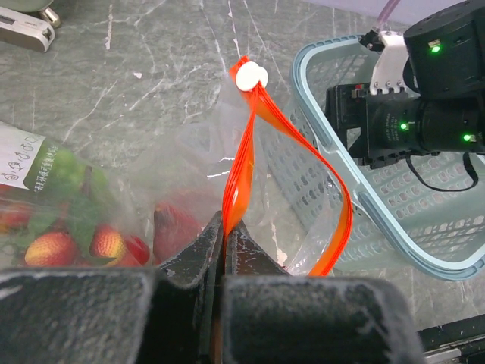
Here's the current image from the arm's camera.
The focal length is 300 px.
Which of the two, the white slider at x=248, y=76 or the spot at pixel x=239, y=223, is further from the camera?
the white slider at x=248, y=76
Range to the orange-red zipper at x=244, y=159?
~0.124 meters
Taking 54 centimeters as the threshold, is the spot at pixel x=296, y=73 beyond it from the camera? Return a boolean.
false
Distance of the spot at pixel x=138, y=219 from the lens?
~0.368 meters
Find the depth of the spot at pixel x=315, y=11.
~0.682 meters
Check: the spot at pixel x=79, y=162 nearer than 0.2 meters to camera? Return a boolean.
false
